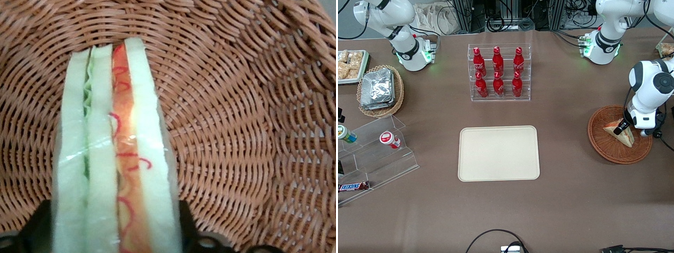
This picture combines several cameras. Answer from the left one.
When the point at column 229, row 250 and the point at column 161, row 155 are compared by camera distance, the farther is the point at column 161, row 155.
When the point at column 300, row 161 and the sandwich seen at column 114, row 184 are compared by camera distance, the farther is the point at column 300, row 161.
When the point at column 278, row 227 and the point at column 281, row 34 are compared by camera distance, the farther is the point at column 278, row 227.
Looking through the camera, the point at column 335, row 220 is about 194 millimetres away.
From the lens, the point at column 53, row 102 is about 203 millimetres away.
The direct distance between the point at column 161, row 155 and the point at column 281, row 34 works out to 108 millimetres.
